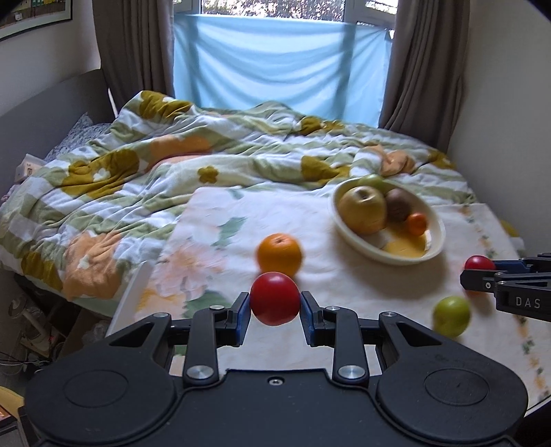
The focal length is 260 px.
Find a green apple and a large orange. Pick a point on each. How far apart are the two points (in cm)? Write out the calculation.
Green apple: at (452, 312), depth ≈ 23.6 cm
Large orange: at (278, 253), depth ≈ 29.0 cm
Offset in the image plane ≈ 21.0 cm
Depth offset = 29.0 - 23.6 = 5.4 cm
Distance = √(offset in the image plane² + depth offset²) = √(21.0² + 5.4²) = 21.7 cm
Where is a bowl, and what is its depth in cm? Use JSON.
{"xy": [435, 235], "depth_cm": 36.0}
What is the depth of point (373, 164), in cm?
82.8
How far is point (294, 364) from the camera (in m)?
0.24
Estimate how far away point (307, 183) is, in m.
0.80
